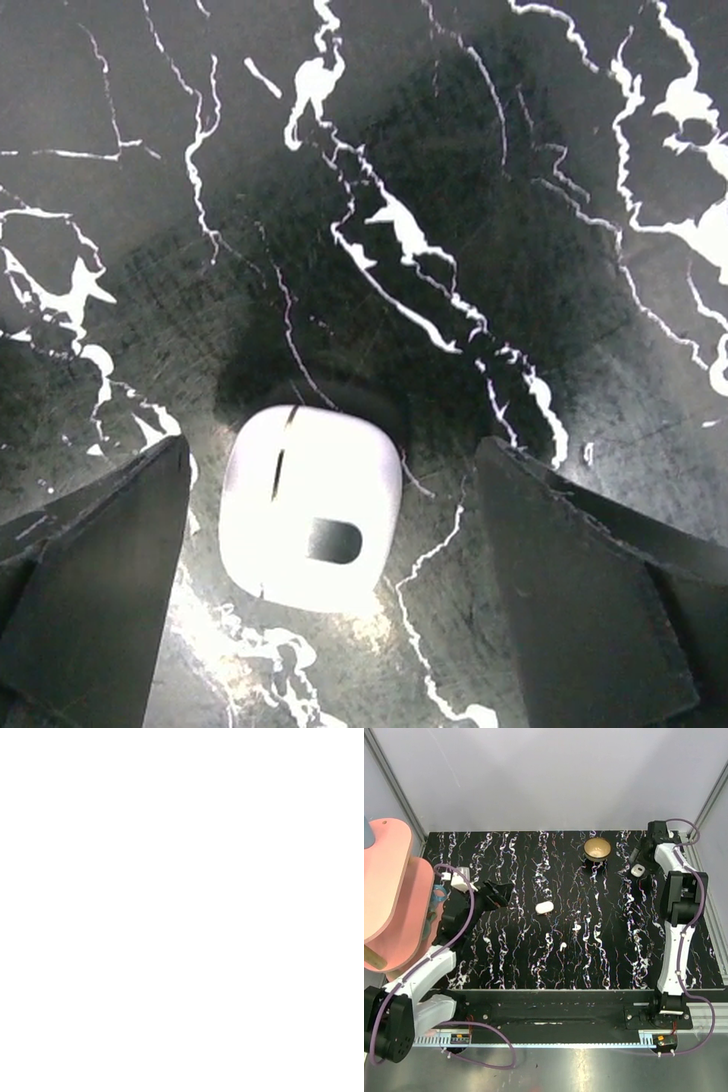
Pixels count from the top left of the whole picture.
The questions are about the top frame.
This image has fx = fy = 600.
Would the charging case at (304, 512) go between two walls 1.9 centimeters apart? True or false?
False.
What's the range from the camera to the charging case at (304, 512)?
14.2 centimeters.
